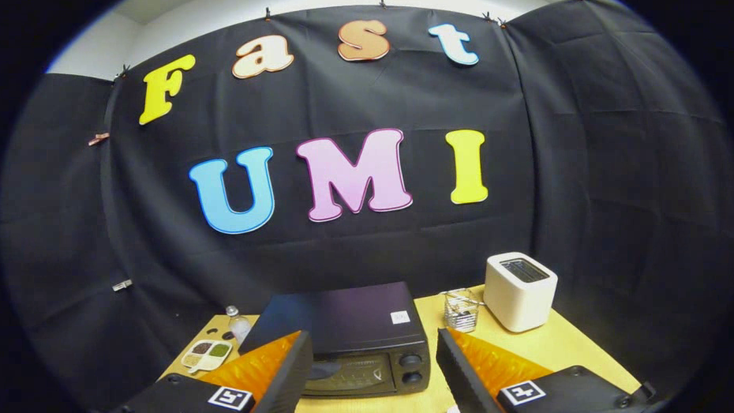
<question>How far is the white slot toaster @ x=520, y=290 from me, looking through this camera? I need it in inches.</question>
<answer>Somewhere near 18.5 inches.</answer>
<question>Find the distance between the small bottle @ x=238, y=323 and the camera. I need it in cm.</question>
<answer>I'd estimate 50.7 centimetres.</answer>
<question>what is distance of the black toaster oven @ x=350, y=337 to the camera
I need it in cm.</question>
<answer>Approximately 36.8 centimetres.</answer>
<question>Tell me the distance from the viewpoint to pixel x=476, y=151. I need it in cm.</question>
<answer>Maybe 91.1 centimetres.</answer>
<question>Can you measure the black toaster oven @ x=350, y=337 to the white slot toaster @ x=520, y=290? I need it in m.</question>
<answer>Looks like 0.383 metres.</answer>
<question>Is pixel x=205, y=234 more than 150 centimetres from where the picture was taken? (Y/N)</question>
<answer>N</answer>
